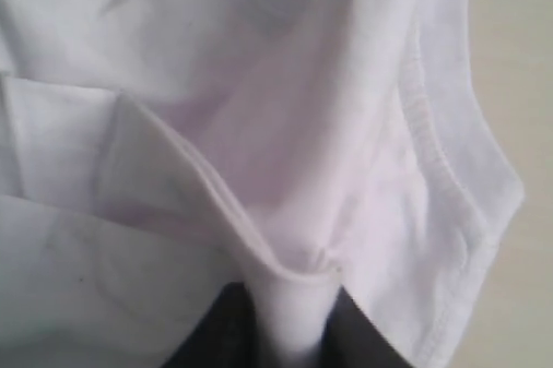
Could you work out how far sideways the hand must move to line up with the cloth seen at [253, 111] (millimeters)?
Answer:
11 millimeters to the left
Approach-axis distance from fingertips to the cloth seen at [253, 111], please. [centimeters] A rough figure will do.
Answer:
9 centimeters
